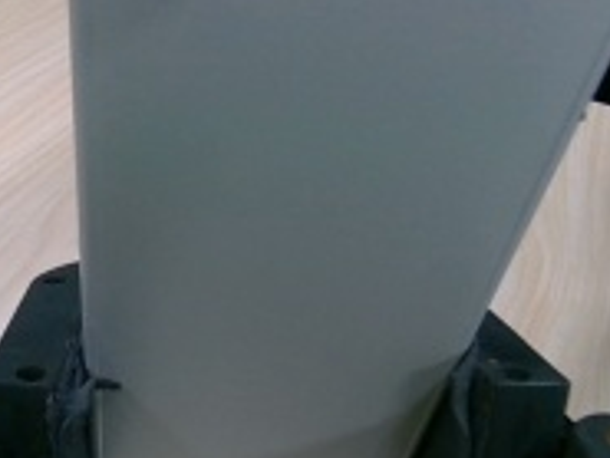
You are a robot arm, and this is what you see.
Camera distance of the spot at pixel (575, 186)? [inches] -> 16.8 in.
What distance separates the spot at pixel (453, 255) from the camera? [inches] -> 3.0 in.
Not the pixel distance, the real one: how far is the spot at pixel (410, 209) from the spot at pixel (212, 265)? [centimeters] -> 2.0 cm.
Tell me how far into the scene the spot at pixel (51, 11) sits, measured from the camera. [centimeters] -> 51.6 cm.
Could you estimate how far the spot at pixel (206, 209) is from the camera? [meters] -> 0.069 m.
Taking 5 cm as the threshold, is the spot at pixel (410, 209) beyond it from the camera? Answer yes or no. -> Yes.
